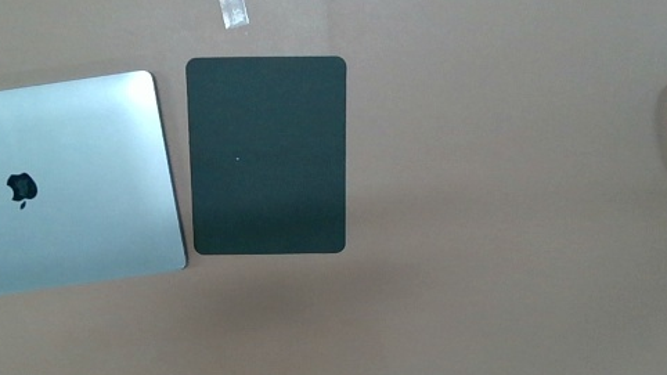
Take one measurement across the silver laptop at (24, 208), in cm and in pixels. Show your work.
Real span ≈ 20.8 cm
Edges: (8, 91), (36, 288)
Apparent span = √((36 - 8)² + (288 - 91)²) = 199 px
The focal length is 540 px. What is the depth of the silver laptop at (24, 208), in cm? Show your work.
Distance = focal length × real span / apparent span = 540 × 20.8 / 199 = 56.4 cm
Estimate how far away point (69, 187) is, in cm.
55.2
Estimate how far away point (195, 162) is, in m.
0.562
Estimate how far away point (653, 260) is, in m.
0.591
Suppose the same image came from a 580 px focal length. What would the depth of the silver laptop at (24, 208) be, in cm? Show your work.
Distance = focal length × real span / apparent span = 580 × 20.8 / 199 = 60.6 cm
